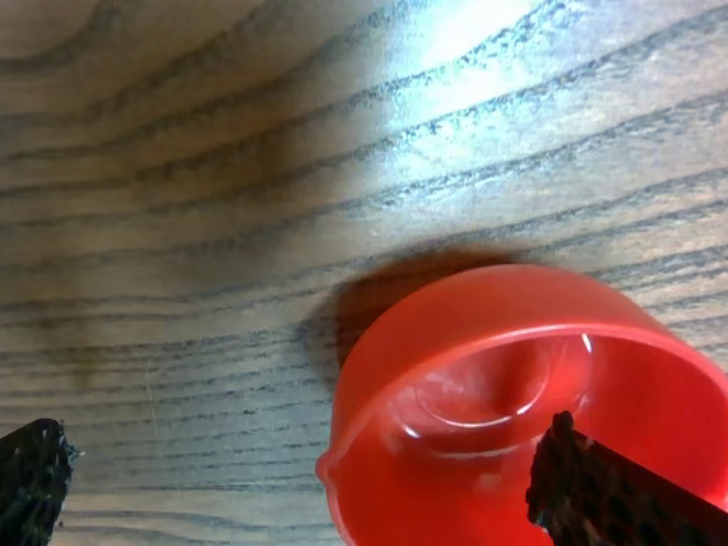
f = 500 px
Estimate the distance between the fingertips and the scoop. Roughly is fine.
about 5cm

